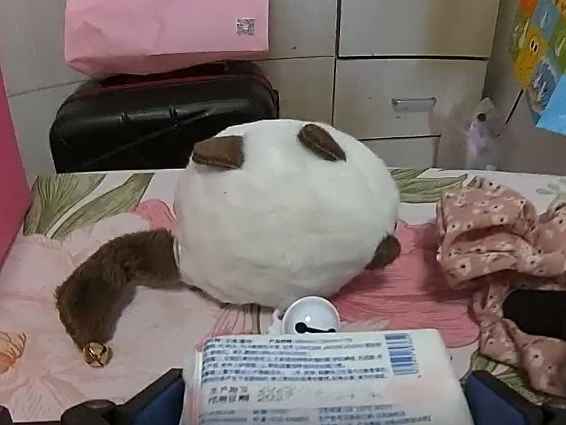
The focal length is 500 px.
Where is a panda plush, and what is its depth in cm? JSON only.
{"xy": [285, 224], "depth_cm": 15.5}
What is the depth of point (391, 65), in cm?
92.1
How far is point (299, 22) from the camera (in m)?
0.822
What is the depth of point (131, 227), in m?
0.221
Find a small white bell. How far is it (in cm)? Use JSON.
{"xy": [310, 317], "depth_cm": 16.5}
